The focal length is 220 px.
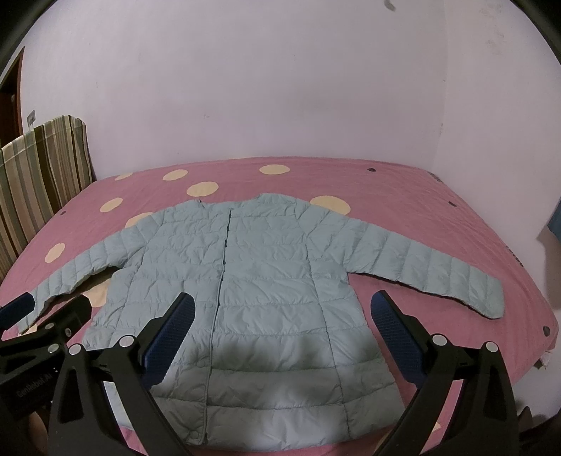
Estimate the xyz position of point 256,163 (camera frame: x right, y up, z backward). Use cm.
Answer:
(-9.5, 25.6, -83.3)

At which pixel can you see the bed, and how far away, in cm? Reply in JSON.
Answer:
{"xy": [404, 188], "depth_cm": 67.8}

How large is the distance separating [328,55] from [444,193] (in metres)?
0.70

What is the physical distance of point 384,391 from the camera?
0.610 feet

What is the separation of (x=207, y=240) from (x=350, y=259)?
281 mm

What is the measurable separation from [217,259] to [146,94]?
0.86m

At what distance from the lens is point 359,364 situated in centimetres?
22.1

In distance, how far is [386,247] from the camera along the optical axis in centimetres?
40.4

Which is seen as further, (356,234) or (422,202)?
(422,202)

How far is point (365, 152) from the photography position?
86.9 cm

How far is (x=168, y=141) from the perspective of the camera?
2.742 feet

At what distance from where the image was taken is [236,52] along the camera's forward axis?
2.055ft

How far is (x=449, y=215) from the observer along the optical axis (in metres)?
0.54

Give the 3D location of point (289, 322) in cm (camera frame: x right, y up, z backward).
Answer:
(1.3, -12.9, -27.8)

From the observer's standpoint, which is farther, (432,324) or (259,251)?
(259,251)

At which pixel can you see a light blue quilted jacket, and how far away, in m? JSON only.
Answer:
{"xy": [266, 280], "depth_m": 0.338}

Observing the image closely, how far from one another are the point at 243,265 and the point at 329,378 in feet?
0.74

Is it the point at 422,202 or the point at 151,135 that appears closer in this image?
the point at 422,202

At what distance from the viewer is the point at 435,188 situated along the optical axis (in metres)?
0.71
